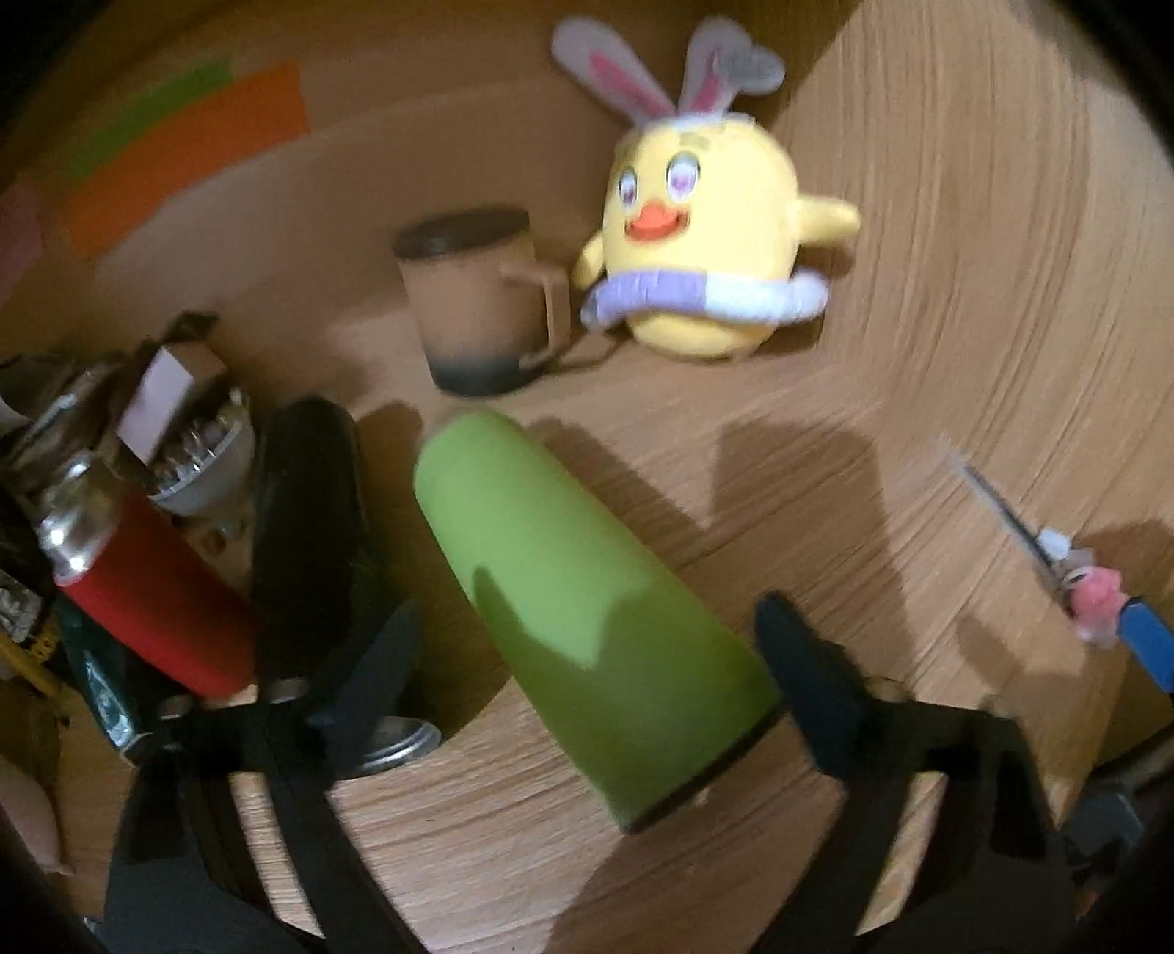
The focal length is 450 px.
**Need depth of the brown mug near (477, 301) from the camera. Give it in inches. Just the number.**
9.6

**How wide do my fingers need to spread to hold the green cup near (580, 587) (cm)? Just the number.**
5.6

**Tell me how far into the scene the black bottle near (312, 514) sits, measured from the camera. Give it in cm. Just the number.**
16.1

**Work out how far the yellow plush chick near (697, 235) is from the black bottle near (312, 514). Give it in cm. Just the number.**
24.6

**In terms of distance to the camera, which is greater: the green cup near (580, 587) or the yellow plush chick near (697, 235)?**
yellow plush chick

